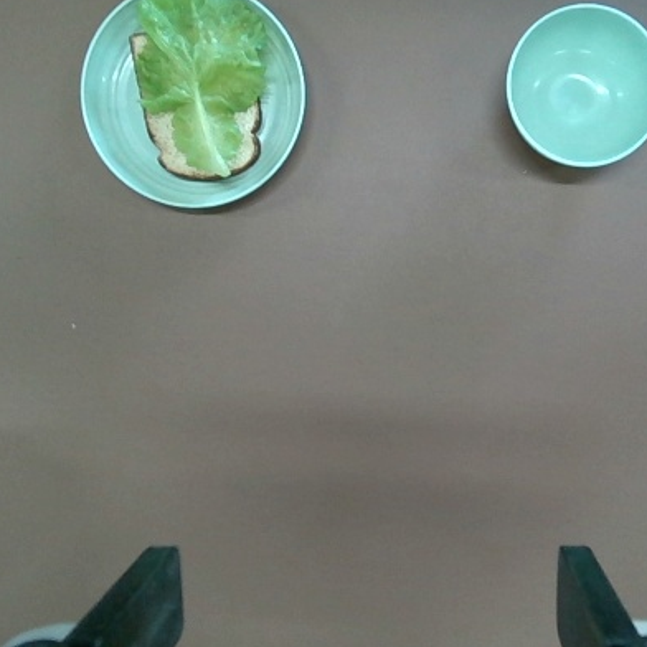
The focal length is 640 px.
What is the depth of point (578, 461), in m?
0.606
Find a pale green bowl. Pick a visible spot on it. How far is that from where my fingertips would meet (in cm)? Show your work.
Where the fingertips would meet: at (371, 561), depth ≈ 16.4 cm
Pale green bowl: at (588, 71), depth ≈ 56.8 cm
Ahead = object depth − fingertip depth = 56.8 − 16.4 = 40.4 cm
Right of the fingertips ≈ 16.8 cm
Down from the fingertips ≈ -28.3 cm
Total distance = √(ahead² + right² + down²) = √(40.4² + 16.8² + (-28.3)²) = 52.1 cm
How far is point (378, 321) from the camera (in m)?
0.597
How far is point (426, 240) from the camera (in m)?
0.593
